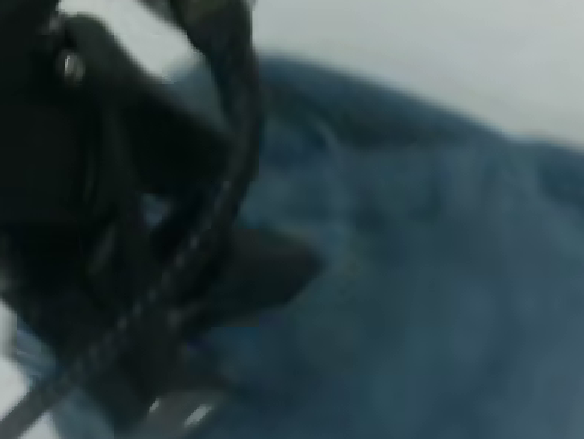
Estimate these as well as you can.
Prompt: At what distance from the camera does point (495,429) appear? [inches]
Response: 13.2 in

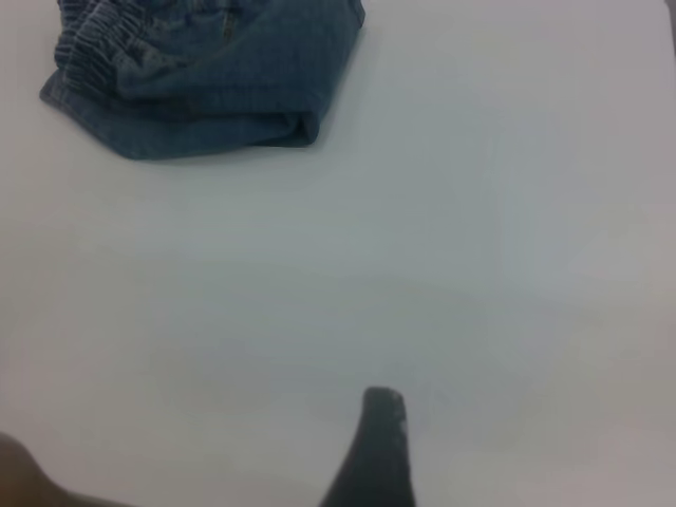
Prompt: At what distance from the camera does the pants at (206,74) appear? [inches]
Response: 21.0 in

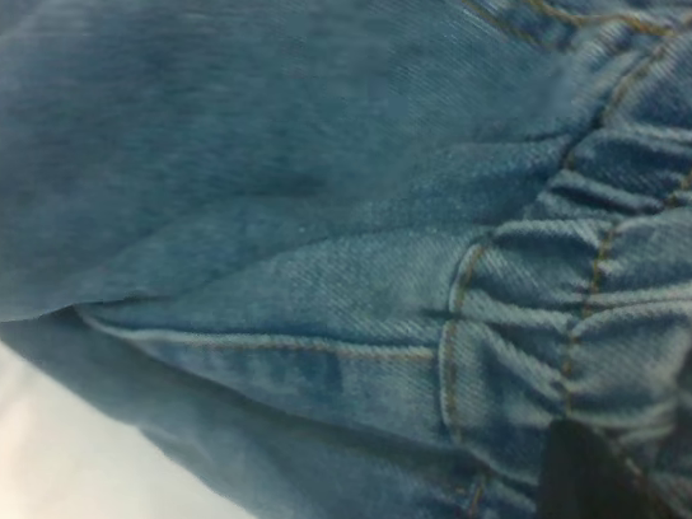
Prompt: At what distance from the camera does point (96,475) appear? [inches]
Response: 9.1 in

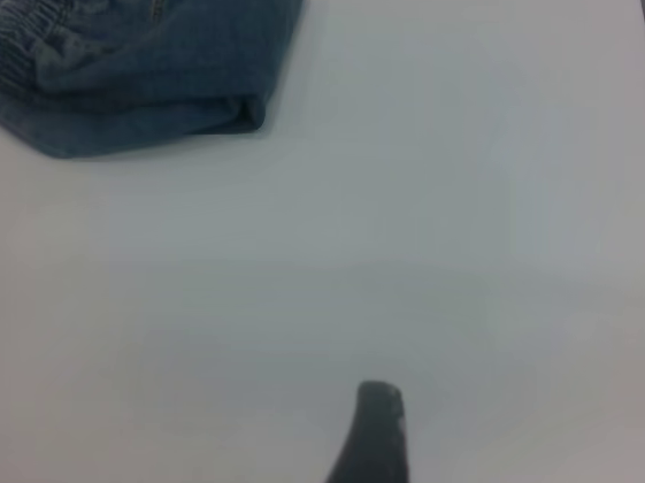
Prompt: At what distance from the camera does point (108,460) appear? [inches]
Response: 15.8 in

